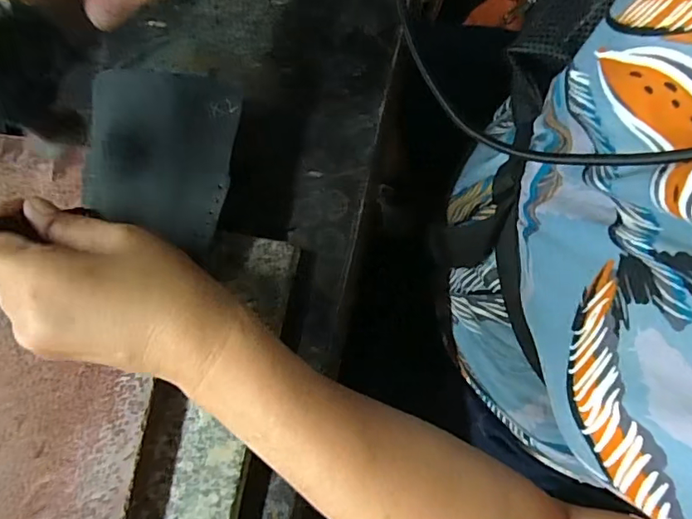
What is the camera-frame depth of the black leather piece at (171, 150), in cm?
29.9
